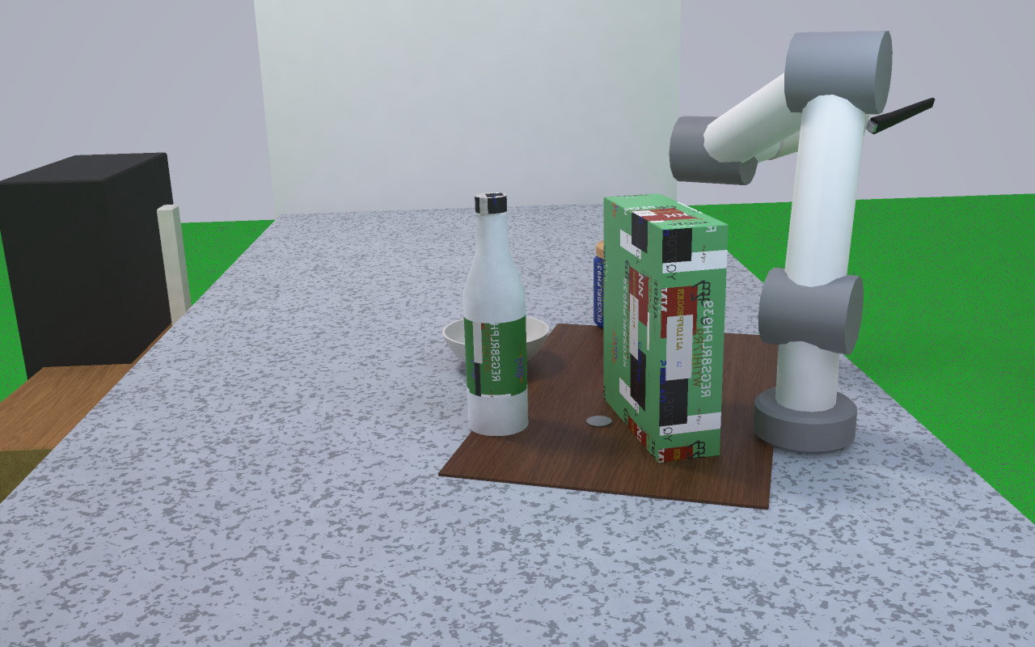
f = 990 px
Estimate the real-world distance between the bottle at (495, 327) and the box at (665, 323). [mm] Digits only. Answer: 166
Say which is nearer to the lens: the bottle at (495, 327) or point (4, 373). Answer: bottle at (495, 327)
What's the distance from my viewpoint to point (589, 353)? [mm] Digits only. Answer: 1191
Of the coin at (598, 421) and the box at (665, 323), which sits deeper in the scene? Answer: coin
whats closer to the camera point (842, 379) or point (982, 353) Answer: point (842, 379)
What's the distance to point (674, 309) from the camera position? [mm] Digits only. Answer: 853
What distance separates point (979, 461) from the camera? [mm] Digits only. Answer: 2347
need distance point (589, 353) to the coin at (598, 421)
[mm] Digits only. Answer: 218
